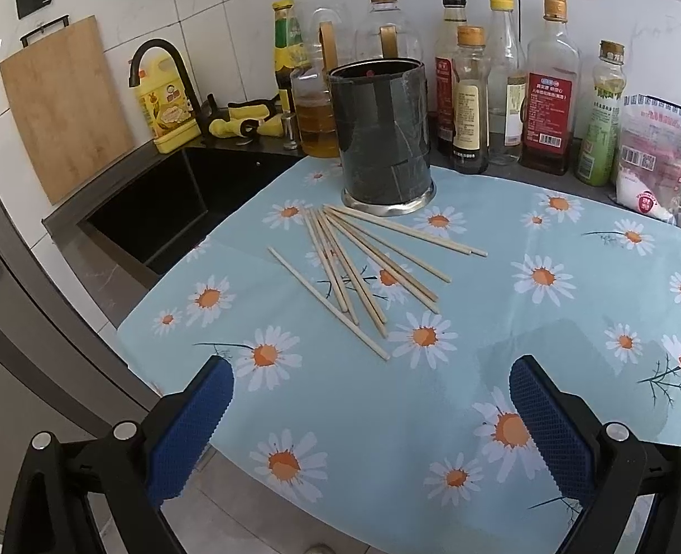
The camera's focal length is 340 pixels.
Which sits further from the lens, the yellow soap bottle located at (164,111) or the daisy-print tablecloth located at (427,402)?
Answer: Probably the yellow soap bottle.
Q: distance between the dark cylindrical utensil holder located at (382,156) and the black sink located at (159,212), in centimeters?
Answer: I get 62.3 centimeters.
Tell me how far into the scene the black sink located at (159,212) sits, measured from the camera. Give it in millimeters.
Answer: Estimated at 739 millimeters.
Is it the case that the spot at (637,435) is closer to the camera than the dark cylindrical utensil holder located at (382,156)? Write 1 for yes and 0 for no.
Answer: 1
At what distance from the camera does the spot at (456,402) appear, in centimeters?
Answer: The spot at (456,402) sits about 22.4 centimeters away.
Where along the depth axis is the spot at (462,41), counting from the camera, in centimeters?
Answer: Roughly 31.9 centimeters from the viewpoint.
